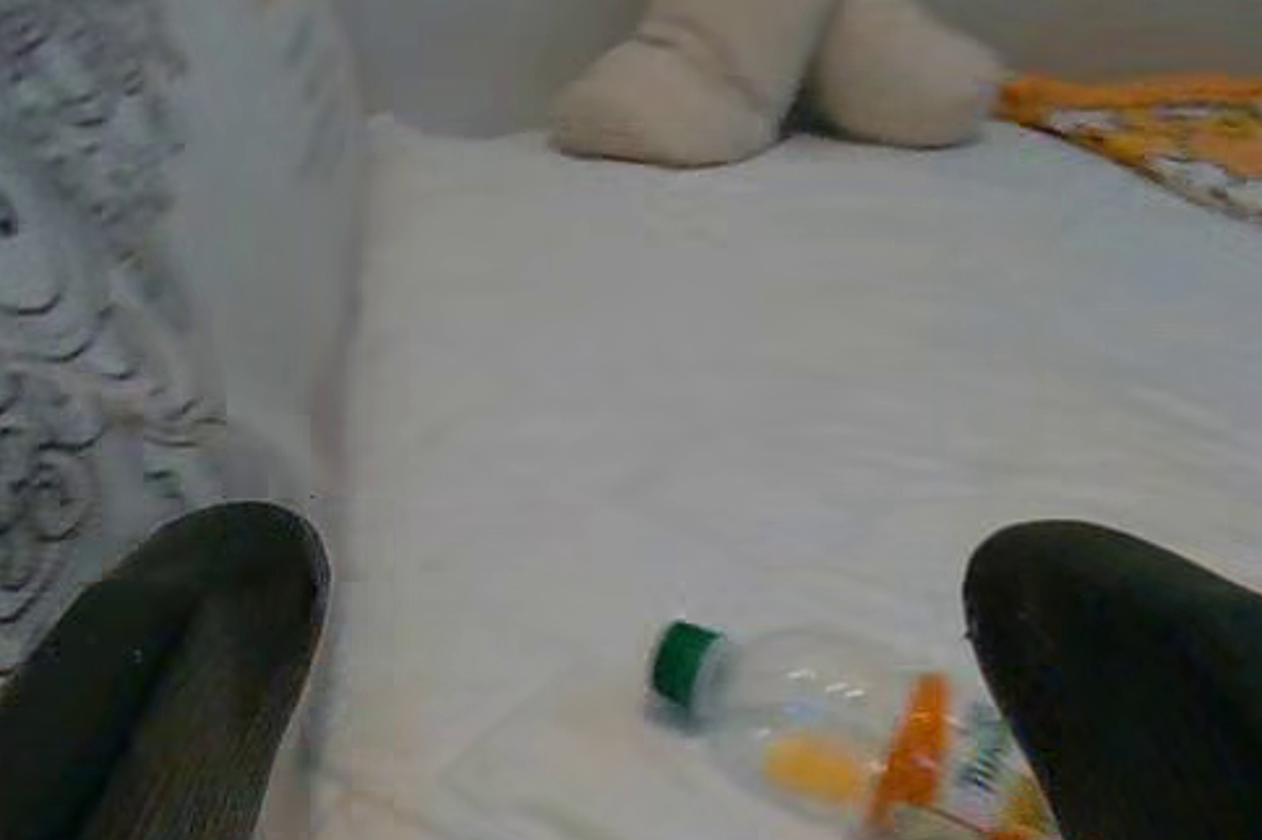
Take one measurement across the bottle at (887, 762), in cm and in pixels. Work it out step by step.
Actual size ≈ 5.7 cm
Edge pixels: (860, 830), (926, 671)
Size in the image = √((926 − 860)² + (830 − 671)²) = 172 px
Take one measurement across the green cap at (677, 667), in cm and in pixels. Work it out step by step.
Actual size ≈ 2.8 cm
Edge pixels: (663, 698), (697, 627)
Size in the image = √((697 − 663)² + (698 − 627)²) = 79 px
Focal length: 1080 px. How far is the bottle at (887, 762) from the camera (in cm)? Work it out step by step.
Distance from the camera = focal length × actual size / size in the image = 1080 × 5.7 / 172 = 35.8 cm
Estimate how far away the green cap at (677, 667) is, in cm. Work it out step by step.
Distance from the camera = focal length × actual size / size in the image = 1080 × 2.8 / 79 = 38.3 cm
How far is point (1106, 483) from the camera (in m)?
0.548
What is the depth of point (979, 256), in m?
0.846
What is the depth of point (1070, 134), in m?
1.137
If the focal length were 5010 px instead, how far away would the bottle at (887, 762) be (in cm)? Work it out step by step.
Distance from the camera = focal length × actual size / size in the image = 5010 × 5.7 / 172 = 166.0 cm
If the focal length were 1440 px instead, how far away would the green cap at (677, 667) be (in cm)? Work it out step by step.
Distance from the camera = focal length × actual size / size in the image = 1440 × 2.8 / 79 = 51.0 cm
